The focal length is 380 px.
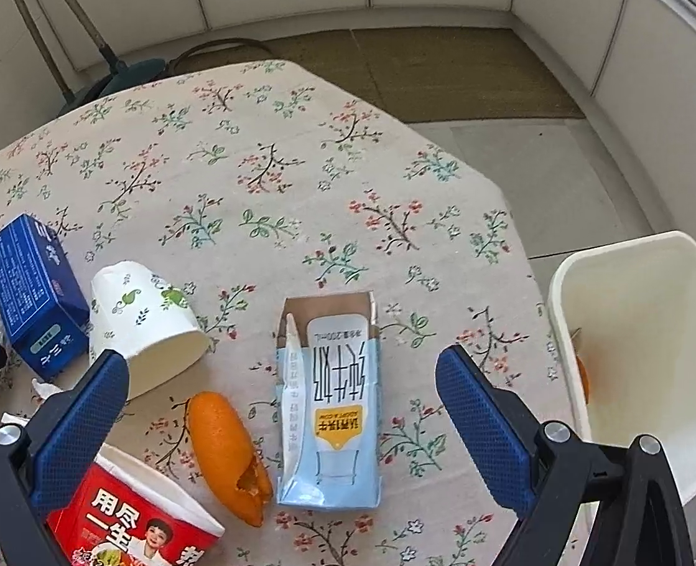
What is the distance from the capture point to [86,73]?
0.74 metres

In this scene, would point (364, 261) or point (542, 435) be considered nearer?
point (542, 435)

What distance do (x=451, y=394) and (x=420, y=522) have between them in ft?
0.45

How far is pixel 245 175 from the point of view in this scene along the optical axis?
0.29 m

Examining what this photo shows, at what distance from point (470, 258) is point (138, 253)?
24.8 cm

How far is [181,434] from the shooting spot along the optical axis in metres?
0.21

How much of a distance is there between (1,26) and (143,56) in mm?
401

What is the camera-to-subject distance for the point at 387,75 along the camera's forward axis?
0.75m

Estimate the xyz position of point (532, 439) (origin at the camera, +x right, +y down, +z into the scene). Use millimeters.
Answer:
(42, 35, 73)

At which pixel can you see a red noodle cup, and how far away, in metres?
(127,539), 0.153 metres

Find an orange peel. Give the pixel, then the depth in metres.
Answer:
(221, 446), 0.185 metres

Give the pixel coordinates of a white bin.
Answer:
[663, 246]

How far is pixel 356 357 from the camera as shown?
205 mm

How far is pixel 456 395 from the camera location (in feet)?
0.33

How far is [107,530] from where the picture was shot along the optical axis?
0.15m

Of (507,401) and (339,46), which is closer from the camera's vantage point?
(507,401)

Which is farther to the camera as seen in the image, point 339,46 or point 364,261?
point 339,46

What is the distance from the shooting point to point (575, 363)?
8.77 inches

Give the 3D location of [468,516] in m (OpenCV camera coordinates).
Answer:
(0.077, 0.138, 0.190)

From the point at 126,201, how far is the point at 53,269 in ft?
0.29

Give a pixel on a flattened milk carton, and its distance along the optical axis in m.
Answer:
[334, 414], 0.194 m
